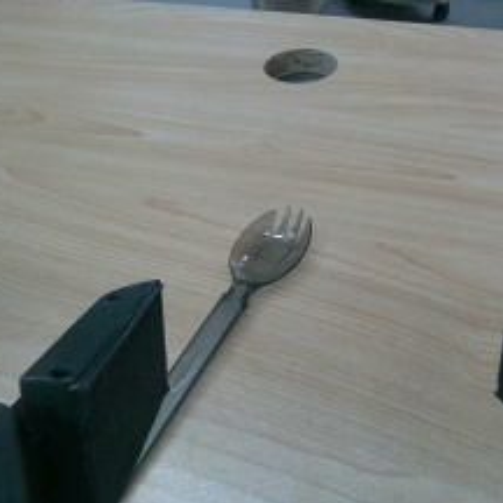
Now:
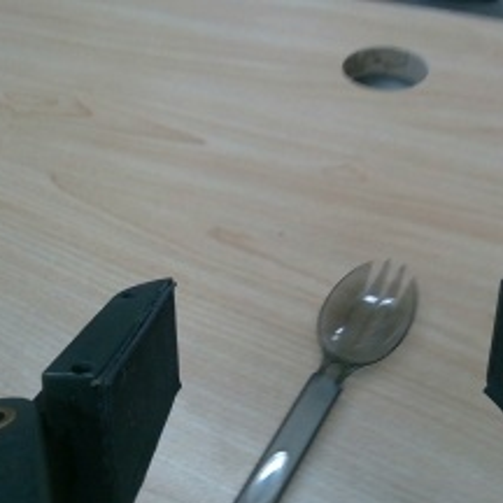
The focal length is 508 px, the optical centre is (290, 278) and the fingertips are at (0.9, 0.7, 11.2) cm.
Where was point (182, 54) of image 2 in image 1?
[124, 67]
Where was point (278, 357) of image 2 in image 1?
[198, 288]
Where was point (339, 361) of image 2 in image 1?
[244, 283]
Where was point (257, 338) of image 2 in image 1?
[181, 276]
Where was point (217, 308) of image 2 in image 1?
[149, 257]
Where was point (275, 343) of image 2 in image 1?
[197, 278]
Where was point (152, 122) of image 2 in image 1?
[96, 121]
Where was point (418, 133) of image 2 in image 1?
[325, 114]
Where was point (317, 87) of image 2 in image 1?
[241, 84]
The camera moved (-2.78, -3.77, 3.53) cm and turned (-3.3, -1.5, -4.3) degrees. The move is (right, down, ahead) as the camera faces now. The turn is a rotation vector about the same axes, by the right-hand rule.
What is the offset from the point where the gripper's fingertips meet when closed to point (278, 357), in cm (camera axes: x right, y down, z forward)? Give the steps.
Match in image 1: (198, 288)
Lens distortion: small
With the camera's turn undone = (198, 288) rotated by (3.3, 1.5, 4.3) degrees = (212, 252)
Parallax in y = 252 - 357 = -105 px
Pixels from centre = 252 - 278 = -26 px
Depth = (focal length * move down - pixels from centre * move ahead) / parallax = (508 * (-3.77) - (-26) * 3.53) / (-105) = (-1915.16 - (-91.78)) / (-105) = -1823.38 / (-105) = 17.4 cm
Right of the camera = (x - centre x) * depth / focal length = (278 - 290) * 17.4 / 508 = -0.4 cm
Down from the camera = (y - centre y) * depth / focal length = (357 - 278) * 17.4 / 508 = 2.7 cm
Offset = (right, down, depth) - fingertips = (-0.4, 2.7, 17.4) - (0.9, 0.7, 11.2) = (-1.3, 2.0, 6.2) cm
If I closed now, would that point be between the fingertips? no
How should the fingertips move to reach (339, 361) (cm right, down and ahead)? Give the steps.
Match in image 1: (244, 283)
Lens distortion: small
With the camera's turn undone = (244, 283) rotated by (3.3, 1.5, 4.3) degrees = (258, 251)
Parallax in y = 251 - 361 = -110 px
Pixels from centre = 251 - 278 = -27 px
Depth = (focal length * move down - pixels from centre * move ahead) / parallax = (508 * (-3.77) - (-27) * 3.53) / (-110) = (-1915.16 - (-95.31)) / (-110) = -1819.85 / (-110) = 16.5 cm
Right of the camera = (x - centre x) * depth / focal length = (339 - 290) * 16.5 / 508 = 1.6 cm
Down from the camera = (y - centre y) * depth / focal length = (361 - 278) * 16.5 / 508 = 2.7 cm
Offset = (right, down, depth) - fingertips = (1.6, 2.7, 16.5) - (0.9, 0.7, 11.2) = (0.7, 2.0, 5.3) cm
If I closed now, would that point be between the fingertips? no
